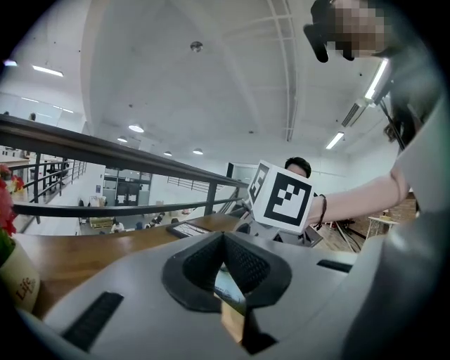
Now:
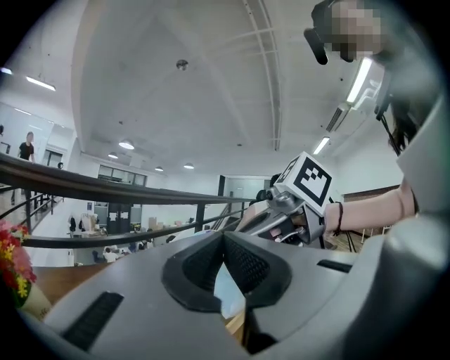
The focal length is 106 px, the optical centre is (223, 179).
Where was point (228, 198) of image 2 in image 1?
[238, 182]
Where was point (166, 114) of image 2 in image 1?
[178, 98]
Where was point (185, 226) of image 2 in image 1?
[196, 204]
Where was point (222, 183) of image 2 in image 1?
[230, 171]
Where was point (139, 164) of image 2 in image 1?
[148, 148]
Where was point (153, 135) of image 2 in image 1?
[163, 119]
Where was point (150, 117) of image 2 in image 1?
[160, 100]
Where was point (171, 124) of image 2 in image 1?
[182, 107]
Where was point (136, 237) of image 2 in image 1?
[144, 209]
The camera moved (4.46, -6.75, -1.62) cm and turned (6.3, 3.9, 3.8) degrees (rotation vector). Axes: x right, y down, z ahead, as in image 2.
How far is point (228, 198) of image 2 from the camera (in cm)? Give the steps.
In image 1: (238, 182)
Lens distortion: small
Without the rotation = (238, 182) rotated by (-6.3, -3.9, -3.8) degrees = (231, 193)
Shift in y = 193 - 198 = -5 px, too small to triangulate
Depth ≈ 127.4 cm
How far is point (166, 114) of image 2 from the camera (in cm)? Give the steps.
In image 1: (178, 98)
Lens distortion: too large to triangulate
Depth ≈ 293.6 cm
